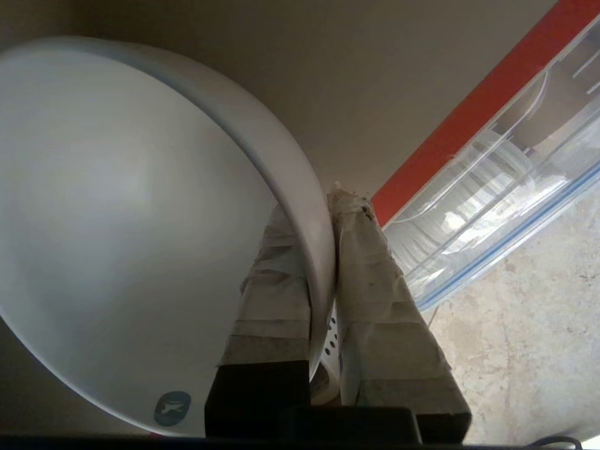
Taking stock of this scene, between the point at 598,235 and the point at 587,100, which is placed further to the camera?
the point at 598,235

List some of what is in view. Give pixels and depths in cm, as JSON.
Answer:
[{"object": "glossy white bowl", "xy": [102, 212], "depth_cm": 16.2}]

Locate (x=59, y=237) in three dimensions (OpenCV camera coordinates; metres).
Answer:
(-0.096, 0.005, 0.155)

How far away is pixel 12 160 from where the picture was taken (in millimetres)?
136

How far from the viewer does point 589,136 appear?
0.883 feet

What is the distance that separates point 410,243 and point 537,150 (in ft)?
0.38

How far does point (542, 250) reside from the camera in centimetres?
58.1

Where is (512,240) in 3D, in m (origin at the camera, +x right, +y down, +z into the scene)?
(0.159, 0.012, 0.304)

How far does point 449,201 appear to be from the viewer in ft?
1.09

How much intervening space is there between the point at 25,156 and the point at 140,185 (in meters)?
0.04

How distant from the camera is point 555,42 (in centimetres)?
10.5

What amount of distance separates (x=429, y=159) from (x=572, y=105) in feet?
0.73

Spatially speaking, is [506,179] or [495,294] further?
[495,294]

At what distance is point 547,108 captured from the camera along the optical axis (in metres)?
0.29

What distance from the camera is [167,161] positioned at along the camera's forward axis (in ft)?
0.52

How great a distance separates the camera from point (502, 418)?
66.9 centimetres

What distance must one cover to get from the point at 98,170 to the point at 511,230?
28.1 centimetres

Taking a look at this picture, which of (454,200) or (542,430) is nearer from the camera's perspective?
(454,200)
